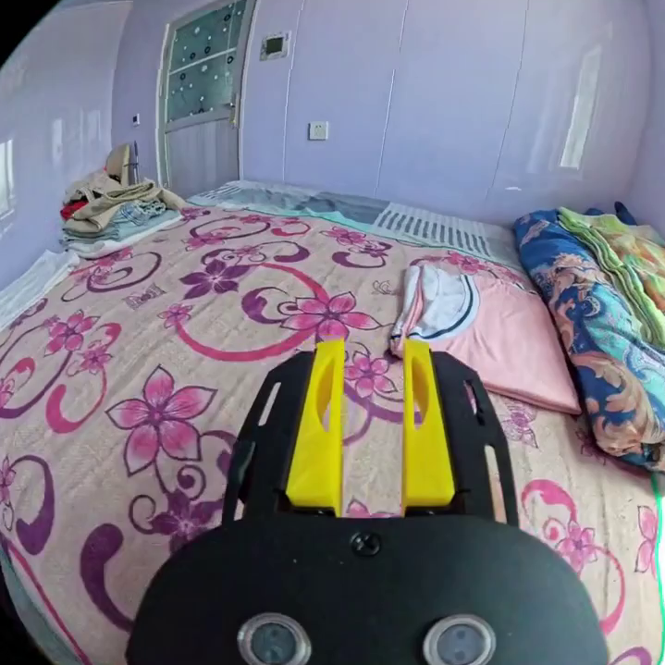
What depth would a depth sensor at the camera report for the point at (x=514, y=182)? (in cm) Leave out the unit. -> 102.2
What's the distance to the point at (x=360, y=129) from the camera position? (in cm) Leave out the unit. -> 117.9
Estimate how far from the lens the point at (x=187, y=338) is. (in cm) Leave out the unit. -> 38.7
